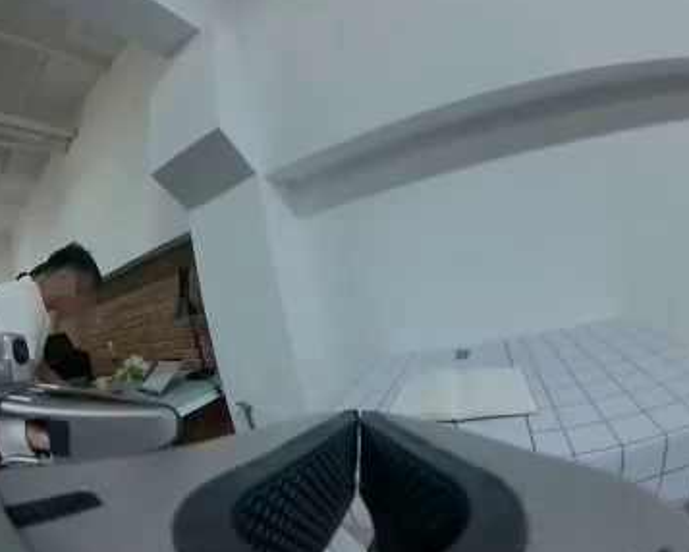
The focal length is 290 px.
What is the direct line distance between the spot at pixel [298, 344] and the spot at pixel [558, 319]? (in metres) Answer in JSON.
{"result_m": 0.850}
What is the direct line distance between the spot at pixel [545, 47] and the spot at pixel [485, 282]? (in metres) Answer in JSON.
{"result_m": 0.742}
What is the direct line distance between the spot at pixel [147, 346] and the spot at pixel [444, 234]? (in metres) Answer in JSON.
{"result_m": 1.880}
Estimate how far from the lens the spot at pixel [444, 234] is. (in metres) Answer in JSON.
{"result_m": 0.903}
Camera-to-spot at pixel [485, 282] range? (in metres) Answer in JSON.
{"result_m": 0.862}
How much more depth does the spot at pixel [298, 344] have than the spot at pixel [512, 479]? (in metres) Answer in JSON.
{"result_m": 0.912}
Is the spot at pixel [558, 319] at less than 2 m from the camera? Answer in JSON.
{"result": true}
